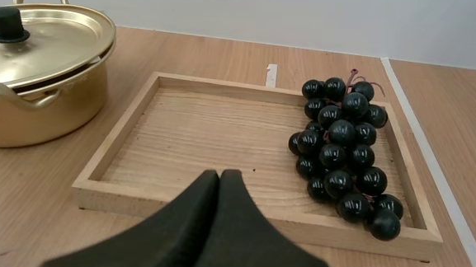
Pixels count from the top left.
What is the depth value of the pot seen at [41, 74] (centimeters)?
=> Approximately 25 centimeters
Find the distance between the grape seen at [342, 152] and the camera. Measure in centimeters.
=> Approximately 24 centimeters
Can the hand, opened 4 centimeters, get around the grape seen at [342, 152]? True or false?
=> True
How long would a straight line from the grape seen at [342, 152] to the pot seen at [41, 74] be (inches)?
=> Approximately 9 inches
